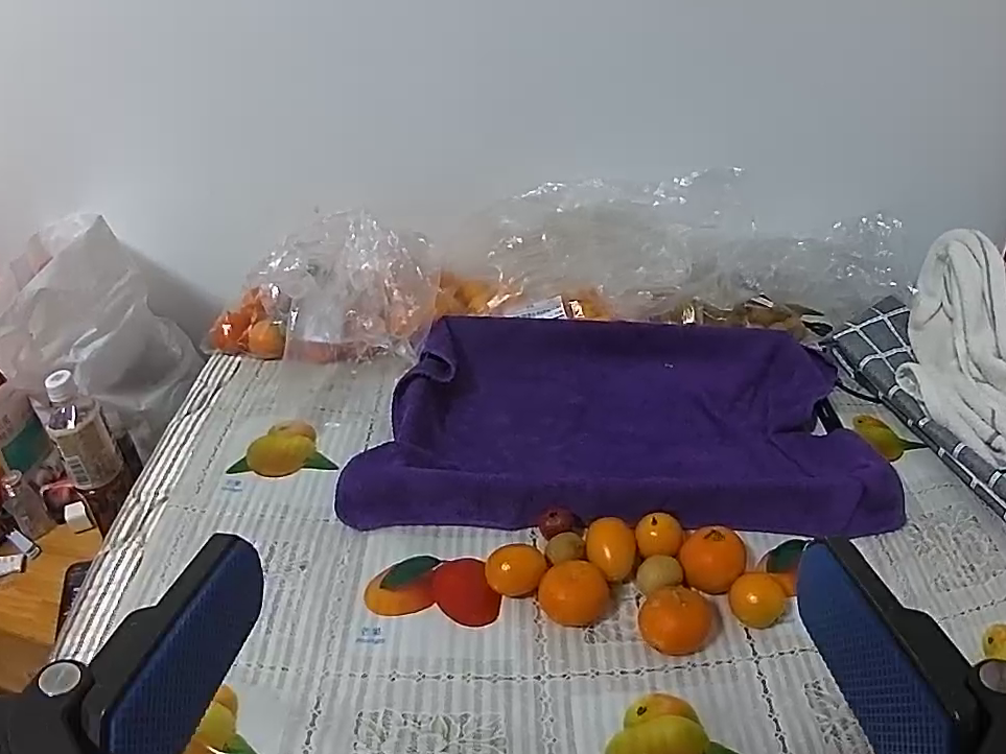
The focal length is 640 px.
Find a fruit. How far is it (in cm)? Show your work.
Location: (610, 544)
Edge pixels: (611, 518), (611, 582)
Span in pixels = 582 - 518 = 64 px
Physical span ~ 3.9 cm
Depth = focal length * physical span / span in pixels = 640 * 3.9 / 64 = 39.0 cm
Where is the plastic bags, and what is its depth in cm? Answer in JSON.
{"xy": [595, 237], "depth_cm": 62.3}
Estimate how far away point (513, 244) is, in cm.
60.1
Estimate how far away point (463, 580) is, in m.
0.377
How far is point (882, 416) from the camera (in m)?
0.525
